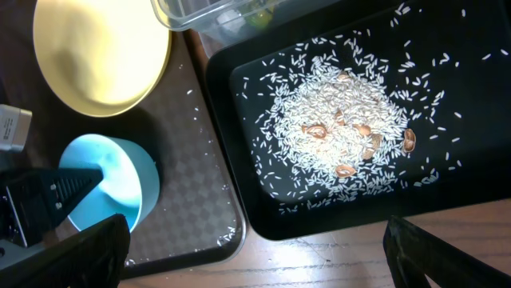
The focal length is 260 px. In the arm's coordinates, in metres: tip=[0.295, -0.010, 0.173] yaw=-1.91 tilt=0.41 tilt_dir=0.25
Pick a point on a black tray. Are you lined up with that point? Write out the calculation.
Black tray: pixel (471, 36)
Spot straight below the gripper: (295, 162)
Offset right in the image ≈ 0.148 m
Offset up in the image ≈ 0.116 m
Image right, in the arm's axes = (cos(yaw), sin(yaw)) = (cos(-1.91), sin(-1.91)) = (-0.333, -0.943)
Image up, in the arm's axes = (-sin(yaw), cos(yaw)) = (0.943, -0.333)
Move = offset right * image right + offset up * image up = 0.148 * (-0.333, -0.943) + 0.116 * (0.943, -0.333) = (0.060, -0.178) m
Goal = tip + move = (0.295, -0.010) + (0.060, -0.178) = (0.355, -0.188) m
Length of the move = sqrt(0.060^2 + (-0.178)^2) = 0.188 m
Lined up (within 0.02 m)? 0.188 >= 0.02, so no
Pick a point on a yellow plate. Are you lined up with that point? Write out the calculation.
Yellow plate: pixel (101, 38)
Spot straight below the gripper: (295, 162)
Offset right in the image ≈ -0.231 m
Offset up in the image ≈ 0.141 m
Image right, in the arm's axes = (cos(yaw), sin(yaw)) = (cos(-1.91), sin(-1.91)) = (-0.333, -0.943)
Image up, in the arm's axes = (-sin(yaw), cos(yaw)) = (0.943, -0.333)
Move = offset right * image right + offset up * image up = -0.231 * (-0.333, -0.943) + 0.141 * (0.943, -0.333) = (0.210, 0.171) m
Goal = tip + move = (0.295, -0.010) + (0.210, 0.171) = (0.505, 0.161) m
Length of the move = sqrt(0.210^2 + 0.171^2) = 0.271 m
Lined up (within 0.02 m)? 0.271 >= 0.02, so no
